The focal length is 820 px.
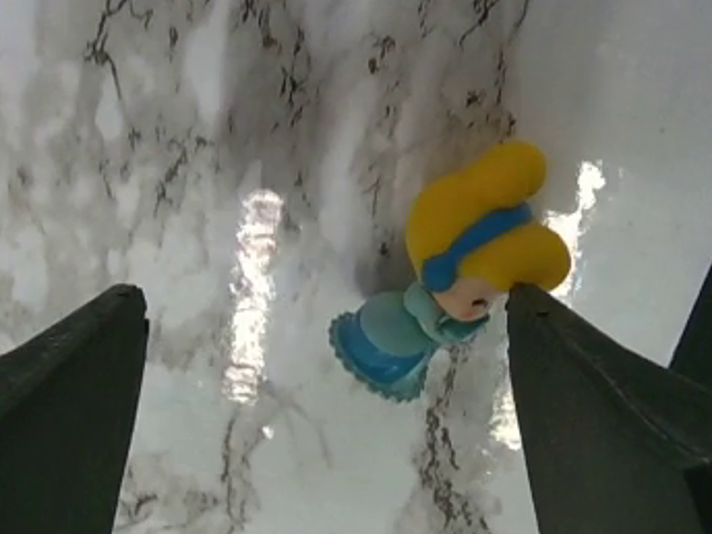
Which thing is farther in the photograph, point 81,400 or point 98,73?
point 98,73

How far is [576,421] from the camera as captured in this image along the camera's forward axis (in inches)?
4.08

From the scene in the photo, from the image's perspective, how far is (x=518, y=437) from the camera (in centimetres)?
20.4

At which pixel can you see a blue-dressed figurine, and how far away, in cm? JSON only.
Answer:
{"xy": [446, 276], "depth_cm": 15.6}

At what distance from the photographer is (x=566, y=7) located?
0.154m

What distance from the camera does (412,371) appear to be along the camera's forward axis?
0.171 metres

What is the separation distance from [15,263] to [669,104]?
5.99 inches

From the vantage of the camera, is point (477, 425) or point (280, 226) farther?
point (477, 425)

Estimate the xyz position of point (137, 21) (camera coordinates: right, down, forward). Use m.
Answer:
(-0.045, -0.051, 0.164)

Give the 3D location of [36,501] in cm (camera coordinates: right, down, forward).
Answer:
(-3.8, 2.8, 9.9)

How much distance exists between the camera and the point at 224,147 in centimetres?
17.5

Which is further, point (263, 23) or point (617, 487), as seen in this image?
point (263, 23)

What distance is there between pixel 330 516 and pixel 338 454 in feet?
0.070

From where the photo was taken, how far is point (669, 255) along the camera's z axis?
176 mm

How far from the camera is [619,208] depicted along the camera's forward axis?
6.77 inches

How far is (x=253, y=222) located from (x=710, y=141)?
0.098 metres

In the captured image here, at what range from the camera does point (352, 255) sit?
0.604 ft

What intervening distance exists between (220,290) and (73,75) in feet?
0.192
